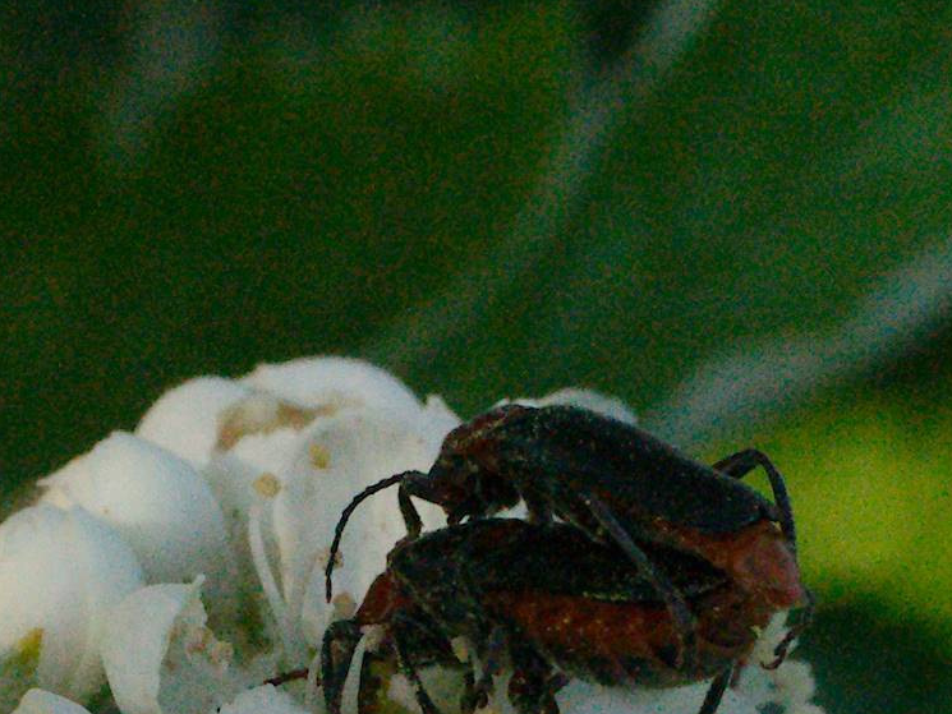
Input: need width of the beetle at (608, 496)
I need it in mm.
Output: Approx. 3 millimeters
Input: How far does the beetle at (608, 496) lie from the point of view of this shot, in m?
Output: Approx. 0.111 meters
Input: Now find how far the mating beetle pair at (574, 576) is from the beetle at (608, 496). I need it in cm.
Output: Approx. 0.2 centimeters
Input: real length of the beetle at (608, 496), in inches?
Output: Approx. 0.4 inches
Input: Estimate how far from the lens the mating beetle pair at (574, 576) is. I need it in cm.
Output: Approx. 11.2 centimeters
